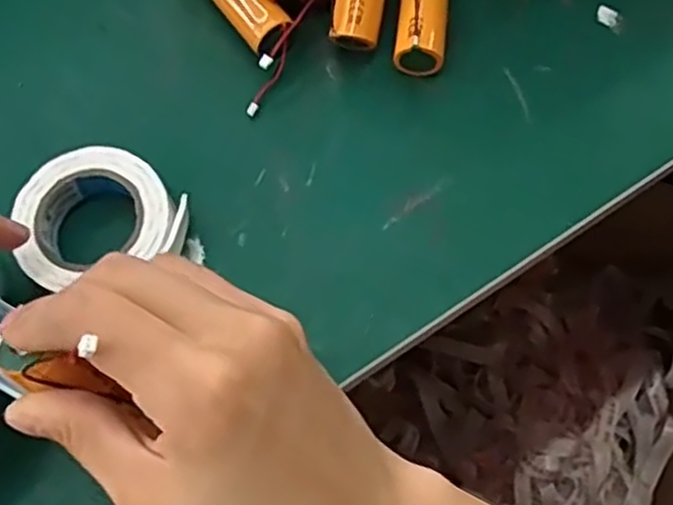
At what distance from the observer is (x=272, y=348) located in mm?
184

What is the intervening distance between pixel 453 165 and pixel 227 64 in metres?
0.111

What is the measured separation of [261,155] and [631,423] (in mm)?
696

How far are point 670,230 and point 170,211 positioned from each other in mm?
769

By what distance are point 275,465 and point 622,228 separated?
2.698ft

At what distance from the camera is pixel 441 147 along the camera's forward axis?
12.99 inches

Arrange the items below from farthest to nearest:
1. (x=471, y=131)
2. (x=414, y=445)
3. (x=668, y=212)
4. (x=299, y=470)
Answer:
(x=668, y=212) > (x=414, y=445) > (x=471, y=131) > (x=299, y=470)

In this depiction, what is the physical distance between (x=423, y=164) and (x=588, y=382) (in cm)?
61.4

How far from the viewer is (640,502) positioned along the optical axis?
0.820 metres

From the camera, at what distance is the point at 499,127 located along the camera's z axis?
0.334 meters

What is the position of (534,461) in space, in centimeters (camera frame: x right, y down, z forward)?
(21.0, 22.1, 81.4)

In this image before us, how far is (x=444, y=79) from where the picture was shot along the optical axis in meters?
0.339

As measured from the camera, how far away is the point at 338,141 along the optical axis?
0.331 m

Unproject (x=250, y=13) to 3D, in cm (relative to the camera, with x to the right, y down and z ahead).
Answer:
(-3.8, -10.6, 33.2)

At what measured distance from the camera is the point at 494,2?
1.158 ft

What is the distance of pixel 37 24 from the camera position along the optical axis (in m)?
0.356

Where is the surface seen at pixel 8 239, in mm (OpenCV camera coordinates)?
(-114, -5, 261)

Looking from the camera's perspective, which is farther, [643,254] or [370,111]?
[643,254]

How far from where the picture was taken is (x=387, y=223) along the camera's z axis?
1.045ft

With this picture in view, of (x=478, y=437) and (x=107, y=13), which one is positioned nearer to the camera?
(x=107, y=13)

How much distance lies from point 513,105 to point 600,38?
0.057 m

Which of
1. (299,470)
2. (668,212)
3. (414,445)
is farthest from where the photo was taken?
(668,212)
